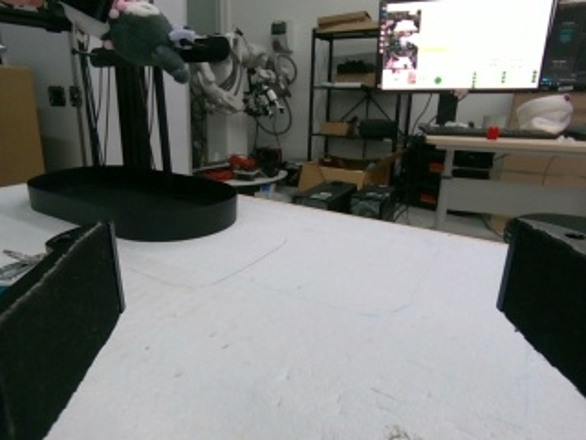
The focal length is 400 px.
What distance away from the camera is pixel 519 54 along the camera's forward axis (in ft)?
4.955

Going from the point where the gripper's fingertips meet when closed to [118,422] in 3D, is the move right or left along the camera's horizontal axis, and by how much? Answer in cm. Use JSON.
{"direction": "left", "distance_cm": 7.9}

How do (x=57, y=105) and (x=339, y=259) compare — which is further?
(x=57, y=105)

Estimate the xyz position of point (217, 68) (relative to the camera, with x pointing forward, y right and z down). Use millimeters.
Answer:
(2867, -557, -1102)

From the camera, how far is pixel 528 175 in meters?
2.233

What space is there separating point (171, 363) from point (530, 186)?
6.055ft

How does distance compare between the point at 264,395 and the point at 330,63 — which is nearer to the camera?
the point at 264,395

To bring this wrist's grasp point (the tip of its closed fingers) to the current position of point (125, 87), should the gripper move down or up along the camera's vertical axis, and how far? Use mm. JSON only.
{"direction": "up", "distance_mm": 477}

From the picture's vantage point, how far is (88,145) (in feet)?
6.555

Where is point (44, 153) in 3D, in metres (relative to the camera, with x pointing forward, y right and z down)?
(2.155, -1.404, -0.378)

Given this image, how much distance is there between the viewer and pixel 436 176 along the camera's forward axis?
274.7cm

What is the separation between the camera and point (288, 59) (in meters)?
3.283

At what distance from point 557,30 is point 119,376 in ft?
6.061

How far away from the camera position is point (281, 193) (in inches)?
121.41

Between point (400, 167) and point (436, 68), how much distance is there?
127.7cm

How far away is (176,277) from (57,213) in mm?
218

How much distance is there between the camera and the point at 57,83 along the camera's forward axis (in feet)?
6.485

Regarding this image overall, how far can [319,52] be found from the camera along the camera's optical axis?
3.252 meters

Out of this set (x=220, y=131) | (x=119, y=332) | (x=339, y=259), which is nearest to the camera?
(x=119, y=332)

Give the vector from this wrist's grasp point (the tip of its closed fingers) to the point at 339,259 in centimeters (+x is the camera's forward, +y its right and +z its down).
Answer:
(24.2, 3.9, 2.8)

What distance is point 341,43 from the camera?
317.5 cm

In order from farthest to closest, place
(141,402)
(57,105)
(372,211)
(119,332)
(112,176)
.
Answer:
1. (57,105)
2. (372,211)
3. (112,176)
4. (119,332)
5. (141,402)

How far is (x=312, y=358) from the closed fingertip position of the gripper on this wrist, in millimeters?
131

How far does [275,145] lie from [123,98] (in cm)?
223.7

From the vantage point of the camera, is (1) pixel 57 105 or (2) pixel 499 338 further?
(1) pixel 57 105

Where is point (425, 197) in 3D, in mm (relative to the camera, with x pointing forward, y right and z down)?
(2825, 915, -159)

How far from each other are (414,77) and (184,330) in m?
1.648
